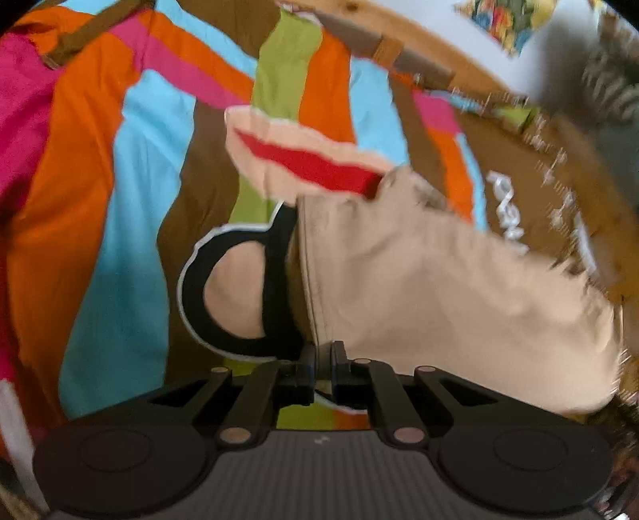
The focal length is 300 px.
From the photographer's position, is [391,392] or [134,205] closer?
[391,392]

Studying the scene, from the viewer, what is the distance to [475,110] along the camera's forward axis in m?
0.504

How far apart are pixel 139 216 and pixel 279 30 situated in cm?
33.0

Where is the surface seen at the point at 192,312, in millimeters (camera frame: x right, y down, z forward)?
(-86, 24, 182)

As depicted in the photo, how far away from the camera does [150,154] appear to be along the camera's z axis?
15.9 cm

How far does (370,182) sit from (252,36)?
0.241 metres

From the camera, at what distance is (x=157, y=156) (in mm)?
166

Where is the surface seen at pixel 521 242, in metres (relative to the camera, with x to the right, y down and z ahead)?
(0.359, -0.061, 0.449)

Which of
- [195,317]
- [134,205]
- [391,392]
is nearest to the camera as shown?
[391,392]

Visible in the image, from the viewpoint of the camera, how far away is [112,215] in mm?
130

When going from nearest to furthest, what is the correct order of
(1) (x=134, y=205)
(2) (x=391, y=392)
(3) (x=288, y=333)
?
(2) (x=391, y=392) < (1) (x=134, y=205) < (3) (x=288, y=333)

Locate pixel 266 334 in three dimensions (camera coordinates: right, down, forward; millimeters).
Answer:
(-40, 41, 205)

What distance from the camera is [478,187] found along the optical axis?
0.430 metres

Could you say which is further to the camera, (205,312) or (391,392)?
(205,312)

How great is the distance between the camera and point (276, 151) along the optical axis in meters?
0.289

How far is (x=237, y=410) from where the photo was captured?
0.225ft

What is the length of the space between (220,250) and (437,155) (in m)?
0.365

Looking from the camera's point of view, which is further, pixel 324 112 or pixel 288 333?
pixel 324 112

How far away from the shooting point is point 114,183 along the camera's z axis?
5.15 inches

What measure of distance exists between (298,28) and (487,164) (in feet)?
1.310

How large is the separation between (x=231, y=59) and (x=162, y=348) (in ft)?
0.965

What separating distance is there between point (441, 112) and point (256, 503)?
0.608 m

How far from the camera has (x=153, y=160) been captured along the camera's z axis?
0.162 metres
